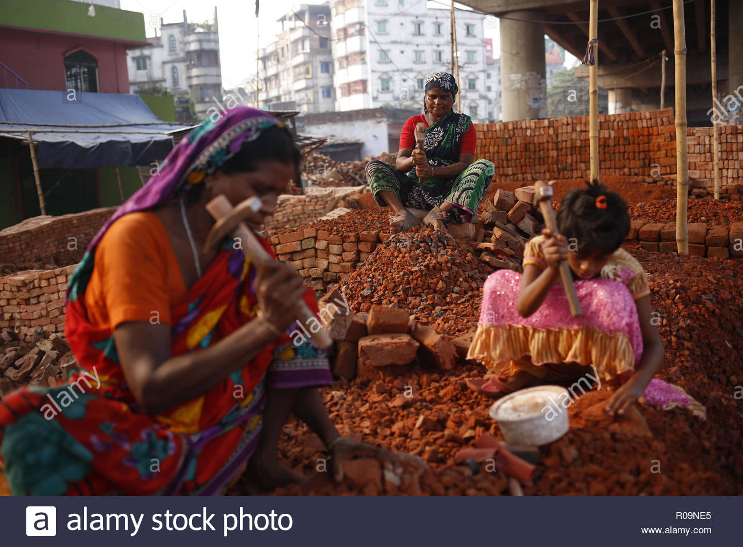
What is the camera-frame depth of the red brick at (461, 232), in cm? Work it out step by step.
Edges: (447, 231), (476, 230)
Real size parallel to the image plane ≈ 25.6 cm
Size in the image = sqrt((476 - 447)^2 + (231 - 230)^2) = 29 px
Focal length ≈ 610 px
Distance = focal length * real size / size in the image = 610 * 25.6 / 29 = 538.5 cm
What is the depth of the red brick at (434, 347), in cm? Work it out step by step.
Edges: (416, 324), (454, 366)
Real size parallel to the image plane ≈ 29.6 cm
Size in the image = sqrt((454 - 416)^2 + (366 - 324)^2) = 57 px
Distance = focal length * real size / size in the image = 610 * 29.6 / 57 = 316.8 cm
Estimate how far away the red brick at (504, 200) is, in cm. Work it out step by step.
Edges: (502, 189), (502, 211)
Real size parallel to the image plane ≈ 21.4 cm
Size in the image = 211 - 189 = 22 px
Distance = focal length * real size / size in the image = 610 * 21.4 / 22 = 593.4 cm
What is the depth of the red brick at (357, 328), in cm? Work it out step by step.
Edges: (365, 314), (353, 342)
Real size parallel to the image plane ≈ 17.0 cm
Size in the image = sqrt((365 - 353)^2 + (342 - 314)^2) = 30 px
Distance = focal length * real size / size in the image = 610 * 17.0 / 30 = 345.7 cm
